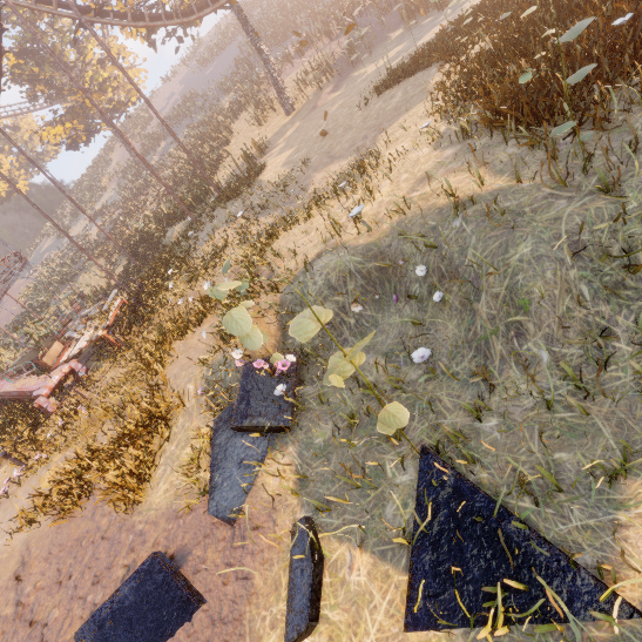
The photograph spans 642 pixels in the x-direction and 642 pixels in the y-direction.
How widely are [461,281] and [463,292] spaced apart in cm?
35

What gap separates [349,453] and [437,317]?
1.92 metres

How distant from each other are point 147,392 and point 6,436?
25.1 ft

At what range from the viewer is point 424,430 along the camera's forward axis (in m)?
3.91

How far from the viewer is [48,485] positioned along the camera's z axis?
7067 mm

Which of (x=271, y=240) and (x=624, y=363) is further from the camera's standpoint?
(x=271, y=240)

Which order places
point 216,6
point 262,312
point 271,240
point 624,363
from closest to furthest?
point 624,363, point 262,312, point 271,240, point 216,6

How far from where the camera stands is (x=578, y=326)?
137 inches

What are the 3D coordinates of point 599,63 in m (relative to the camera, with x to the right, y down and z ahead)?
(3.42, -3.16, 4.88)

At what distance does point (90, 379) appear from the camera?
36.3 feet

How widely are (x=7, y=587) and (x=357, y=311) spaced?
7074mm

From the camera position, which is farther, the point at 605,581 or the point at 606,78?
the point at 606,78

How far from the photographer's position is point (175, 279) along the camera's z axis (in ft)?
42.6

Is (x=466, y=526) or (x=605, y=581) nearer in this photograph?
(x=605, y=581)

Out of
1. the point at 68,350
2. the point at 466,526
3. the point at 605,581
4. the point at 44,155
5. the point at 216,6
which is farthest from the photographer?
the point at 44,155

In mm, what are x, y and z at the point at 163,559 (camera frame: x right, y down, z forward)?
(-1954, 2957, 4478)

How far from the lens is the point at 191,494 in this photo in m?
5.22

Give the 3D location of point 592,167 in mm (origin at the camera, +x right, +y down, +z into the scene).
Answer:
(2514, -1421, 3630)

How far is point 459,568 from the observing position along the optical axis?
2.67 meters

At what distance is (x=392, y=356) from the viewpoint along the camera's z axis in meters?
5.06

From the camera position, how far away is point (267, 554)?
384cm

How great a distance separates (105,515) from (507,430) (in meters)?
6.39

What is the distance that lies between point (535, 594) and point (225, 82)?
51958mm
